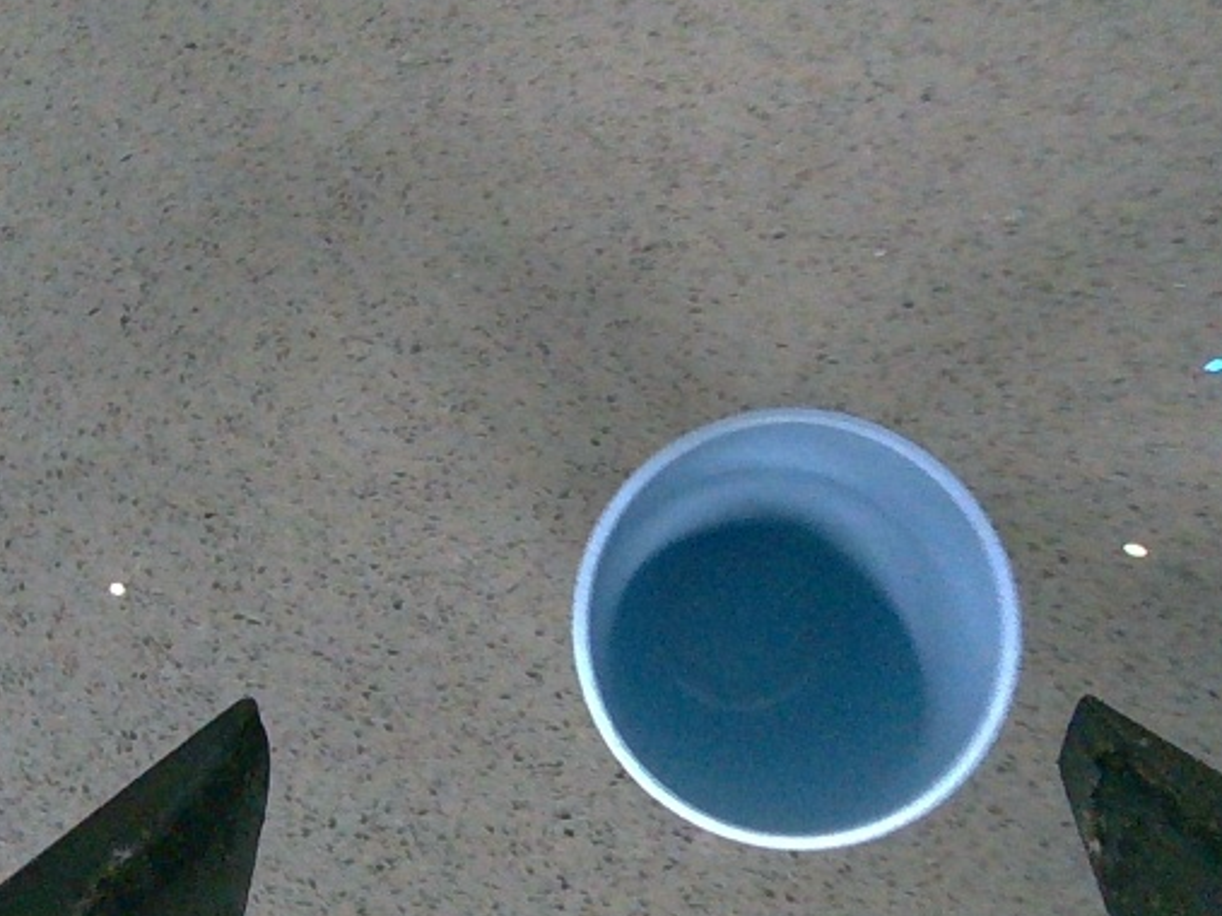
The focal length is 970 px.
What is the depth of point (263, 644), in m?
0.286
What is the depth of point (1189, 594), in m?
0.265
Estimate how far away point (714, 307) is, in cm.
29.1
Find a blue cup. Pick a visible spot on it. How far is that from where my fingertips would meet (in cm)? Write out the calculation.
Where the fingertips would meet: pixel (647, 735), depth ≈ 10.2 cm
Blue cup: pixel (796, 601), depth ≈ 27.0 cm
Ahead = object depth - fingertip depth = 27.0 - 10.2 = 16.8 cm
Right of the fingertips ≈ 5.7 cm
Down from the fingertips ≈ -0.2 cm
Distance = sqrt(ahead^2 + right^2 + down^2) = sqrt(16.8^2 + 5.7^2 + (-0.2)^2) = 17.7 cm
